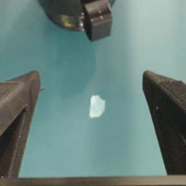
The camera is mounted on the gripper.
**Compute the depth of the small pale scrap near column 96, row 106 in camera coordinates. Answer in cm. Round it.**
27 centimetres

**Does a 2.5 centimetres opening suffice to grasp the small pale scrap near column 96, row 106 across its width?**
yep

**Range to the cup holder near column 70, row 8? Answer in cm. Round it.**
25 centimetres

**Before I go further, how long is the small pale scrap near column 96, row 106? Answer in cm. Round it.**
2 centimetres

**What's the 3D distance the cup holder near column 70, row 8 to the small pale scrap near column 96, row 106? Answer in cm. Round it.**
8 centimetres

